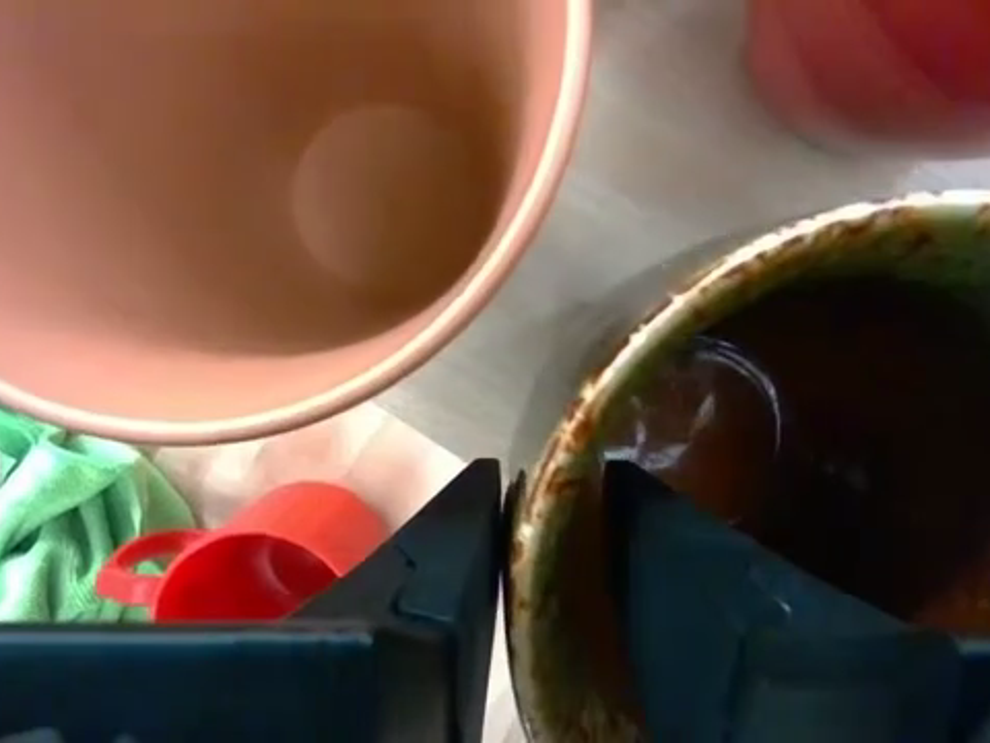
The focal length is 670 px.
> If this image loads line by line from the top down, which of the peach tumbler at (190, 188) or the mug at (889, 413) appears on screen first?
The peach tumbler.
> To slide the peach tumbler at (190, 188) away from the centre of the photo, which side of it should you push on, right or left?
Right.
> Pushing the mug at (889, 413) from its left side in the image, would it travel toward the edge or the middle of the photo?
The edge.
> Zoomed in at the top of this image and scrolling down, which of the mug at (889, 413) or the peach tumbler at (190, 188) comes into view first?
The peach tumbler.
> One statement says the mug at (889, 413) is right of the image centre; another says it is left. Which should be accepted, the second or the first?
The first.
